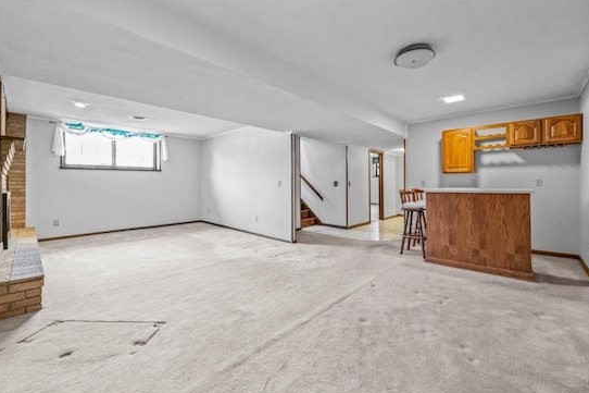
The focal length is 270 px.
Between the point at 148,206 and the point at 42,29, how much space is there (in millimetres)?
5744

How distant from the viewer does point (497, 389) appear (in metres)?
1.55

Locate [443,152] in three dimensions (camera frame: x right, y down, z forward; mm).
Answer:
(2725, -808, 4985)

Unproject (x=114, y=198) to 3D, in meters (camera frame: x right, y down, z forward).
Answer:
(-4.21, 0.03, 6.35)

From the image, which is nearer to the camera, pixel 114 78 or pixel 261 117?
pixel 114 78

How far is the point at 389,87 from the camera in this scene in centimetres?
365

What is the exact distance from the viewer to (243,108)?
3.54 m

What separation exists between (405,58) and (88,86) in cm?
321

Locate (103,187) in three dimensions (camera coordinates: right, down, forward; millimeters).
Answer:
(-4355, -215, 6189)

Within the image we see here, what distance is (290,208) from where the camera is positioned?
211 inches

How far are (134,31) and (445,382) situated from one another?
9.60ft

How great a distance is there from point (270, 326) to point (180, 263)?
2207 mm

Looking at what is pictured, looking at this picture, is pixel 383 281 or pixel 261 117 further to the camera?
pixel 261 117

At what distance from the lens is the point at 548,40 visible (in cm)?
249

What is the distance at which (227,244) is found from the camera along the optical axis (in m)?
5.17

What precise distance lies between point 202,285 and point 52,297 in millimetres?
1446

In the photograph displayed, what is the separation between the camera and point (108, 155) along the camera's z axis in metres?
6.34

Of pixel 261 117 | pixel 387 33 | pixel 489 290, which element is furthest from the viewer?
pixel 261 117

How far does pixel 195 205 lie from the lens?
25.9ft

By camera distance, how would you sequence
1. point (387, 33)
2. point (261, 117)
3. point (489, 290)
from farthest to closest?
point (261, 117)
point (489, 290)
point (387, 33)

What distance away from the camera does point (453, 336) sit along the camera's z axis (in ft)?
6.75

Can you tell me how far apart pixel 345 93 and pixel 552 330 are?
325 cm

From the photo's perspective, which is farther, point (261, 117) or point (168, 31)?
point (261, 117)
